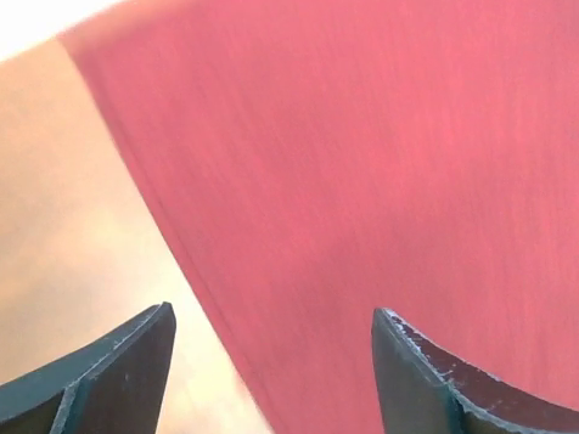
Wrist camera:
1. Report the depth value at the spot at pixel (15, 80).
Approximately 34.3 cm
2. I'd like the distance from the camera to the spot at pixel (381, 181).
Approximately 33.7 cm
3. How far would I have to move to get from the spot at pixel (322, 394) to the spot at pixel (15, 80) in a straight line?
Approximately 30.9 cm
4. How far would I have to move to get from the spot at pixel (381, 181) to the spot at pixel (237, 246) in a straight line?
Approximately 11.1 cm
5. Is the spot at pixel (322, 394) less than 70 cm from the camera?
Yes
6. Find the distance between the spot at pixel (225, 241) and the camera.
Approximately 32.8 cm
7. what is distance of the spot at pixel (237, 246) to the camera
Approximately 32.8 cm
